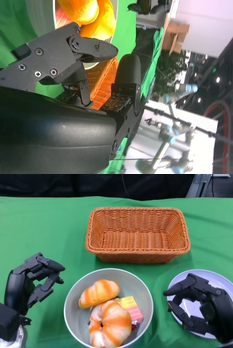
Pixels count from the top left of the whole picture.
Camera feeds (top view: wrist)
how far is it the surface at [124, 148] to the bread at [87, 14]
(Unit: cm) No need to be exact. Around 119 cm, point to point.
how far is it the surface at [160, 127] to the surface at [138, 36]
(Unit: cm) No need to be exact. Around 94 cm, point to point.
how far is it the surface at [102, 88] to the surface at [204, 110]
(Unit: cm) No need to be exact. Around 551 cm, point to point.
